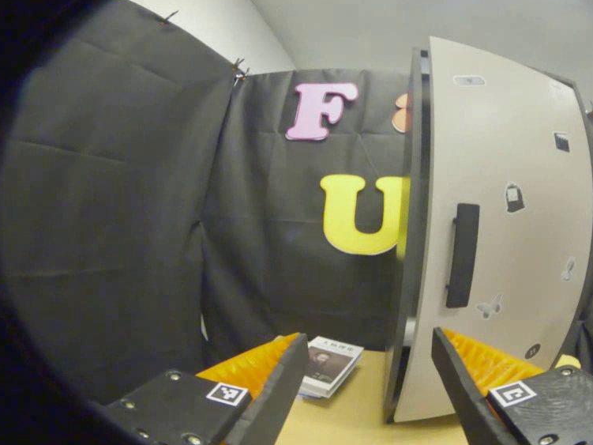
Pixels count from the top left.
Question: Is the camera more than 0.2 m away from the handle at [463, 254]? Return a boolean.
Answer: True

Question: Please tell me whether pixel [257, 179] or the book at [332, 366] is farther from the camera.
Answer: That would be pixel [257, 179].

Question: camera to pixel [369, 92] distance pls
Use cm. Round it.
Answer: 95 cm, roughly.

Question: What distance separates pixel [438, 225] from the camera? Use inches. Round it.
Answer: Looks like 13 in.

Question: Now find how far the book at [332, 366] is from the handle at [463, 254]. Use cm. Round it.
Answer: Estimated: 54 cm.

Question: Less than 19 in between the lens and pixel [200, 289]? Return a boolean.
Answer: False

